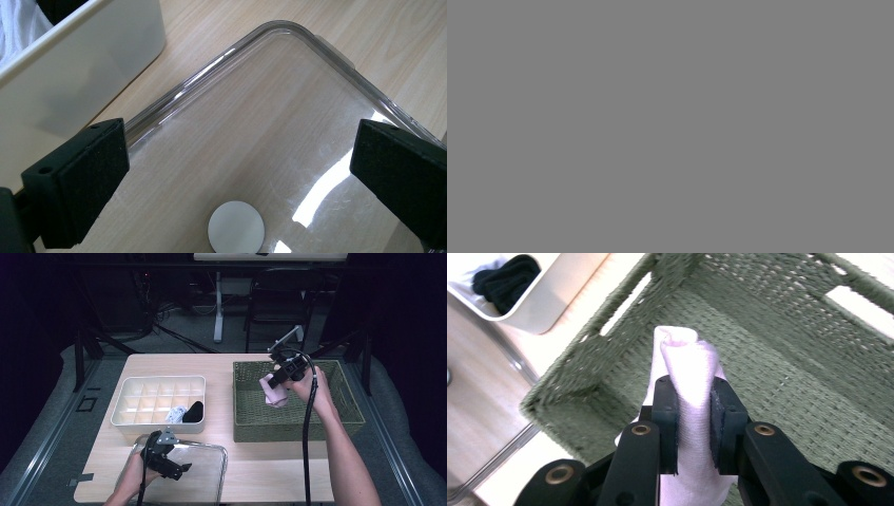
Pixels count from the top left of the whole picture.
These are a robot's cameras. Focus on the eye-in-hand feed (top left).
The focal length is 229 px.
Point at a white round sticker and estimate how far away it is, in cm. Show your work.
Position in the image: (237, 228)
Endpoints: (208, 226), (263, 226)
Span in the image = 263 − 208 = 55 px
Real span ≈ 3.4 cm
Depth = focal length × real span ÷ span in the image = 229 × 3.4 ÷ 55 = 14.2 cm
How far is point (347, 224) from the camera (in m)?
0.145
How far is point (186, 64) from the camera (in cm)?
18.3
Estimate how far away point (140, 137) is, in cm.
16.2
